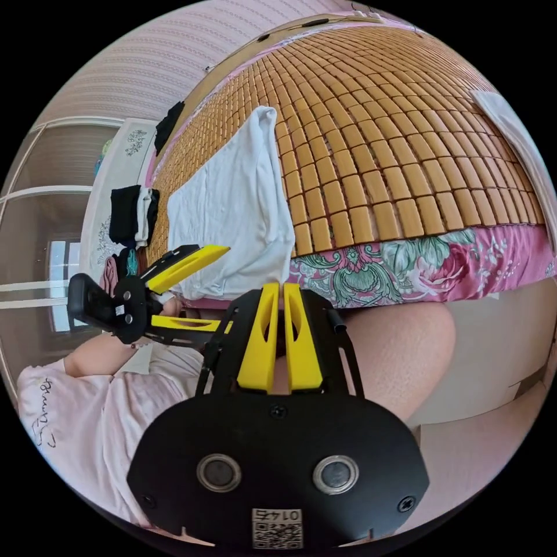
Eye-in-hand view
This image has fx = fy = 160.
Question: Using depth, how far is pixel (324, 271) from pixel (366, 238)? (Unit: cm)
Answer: 6.4 cm.

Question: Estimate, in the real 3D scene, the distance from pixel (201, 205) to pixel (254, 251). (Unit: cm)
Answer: 23.6 cm.

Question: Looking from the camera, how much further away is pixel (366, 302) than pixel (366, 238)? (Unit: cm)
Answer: 3.3 cm.

